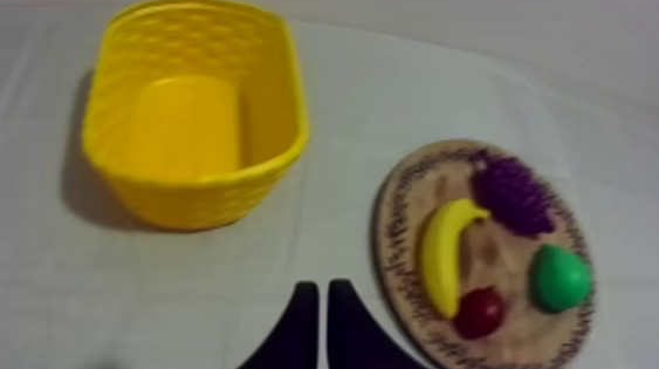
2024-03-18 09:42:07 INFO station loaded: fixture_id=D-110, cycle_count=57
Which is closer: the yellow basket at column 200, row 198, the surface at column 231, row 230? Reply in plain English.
That would be the yellow basket at column 200, row 198.

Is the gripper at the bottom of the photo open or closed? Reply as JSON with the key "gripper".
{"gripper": "closed"}

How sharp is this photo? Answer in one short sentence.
The photo is blurry, with soft edges on the objects.

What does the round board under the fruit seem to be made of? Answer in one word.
Wood

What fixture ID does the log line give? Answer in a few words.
Fixture ID D-110

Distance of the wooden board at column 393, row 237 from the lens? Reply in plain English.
I'd estimate 0.481 m.

